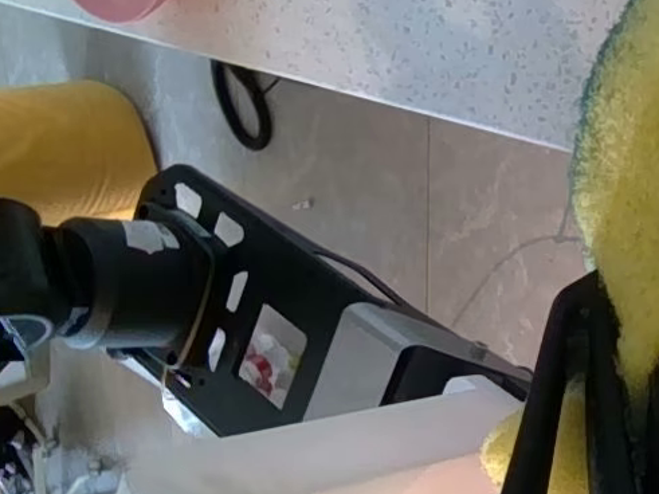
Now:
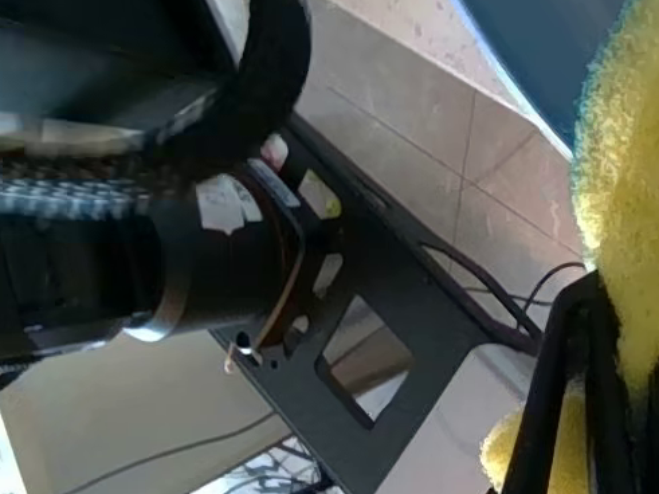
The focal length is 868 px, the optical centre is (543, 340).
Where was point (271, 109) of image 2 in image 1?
moved
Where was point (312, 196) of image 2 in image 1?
[222, 232]
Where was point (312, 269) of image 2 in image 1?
[222, 287]
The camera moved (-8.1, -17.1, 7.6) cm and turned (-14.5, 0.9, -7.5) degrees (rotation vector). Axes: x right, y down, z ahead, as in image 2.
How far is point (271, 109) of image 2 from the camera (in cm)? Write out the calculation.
In image 1: it moved, so can't triangulate
Depth: about 10.7 cm
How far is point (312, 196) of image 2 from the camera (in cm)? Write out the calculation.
In image 1: (222, 232)
Lens distortion: small
With the camera's turn undone = (222, 232) rotated by (14.5, -0.9, 7.5) degrees = (215, -51)
Shift in y = -51 - 196 = -247 px
Pixels from centre = -51 - 340 = -391 px
Depth = (focal length * move down - pixels from centre * move ahead) / shift = (868 * (-17.1) - (-391) * 7.6) / (-247) = (-14842.8 - (-2971.6)) / (-247) = -11871.2 / (-247) = 48.1 cm
